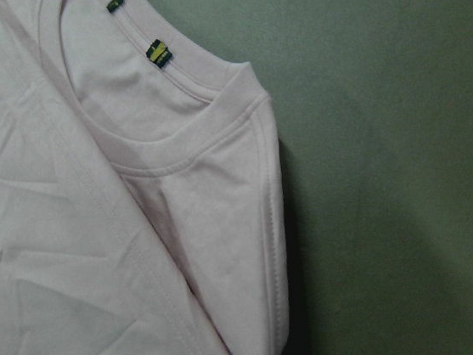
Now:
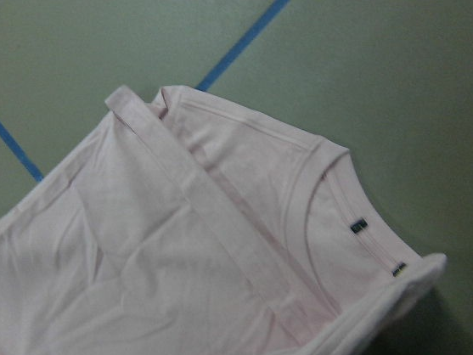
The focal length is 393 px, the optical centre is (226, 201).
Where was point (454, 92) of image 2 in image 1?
out of view
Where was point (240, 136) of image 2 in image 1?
out of view
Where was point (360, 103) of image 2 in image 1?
out of view
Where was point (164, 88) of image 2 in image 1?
out of view
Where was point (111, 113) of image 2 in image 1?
out of view
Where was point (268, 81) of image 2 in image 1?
out of view
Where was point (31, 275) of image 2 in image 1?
out of view
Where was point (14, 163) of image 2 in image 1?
out of view
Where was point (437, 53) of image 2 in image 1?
out of view
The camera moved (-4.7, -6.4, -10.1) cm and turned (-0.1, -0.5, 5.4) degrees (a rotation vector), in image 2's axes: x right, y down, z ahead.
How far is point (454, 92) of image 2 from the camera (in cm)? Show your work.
In image 1: out of view, so can't triangulate
Depth: about 29.6 cm
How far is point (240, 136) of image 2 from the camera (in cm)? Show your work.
In image 1: out of view, so can't triangulate
Depth: about 33.5 cm
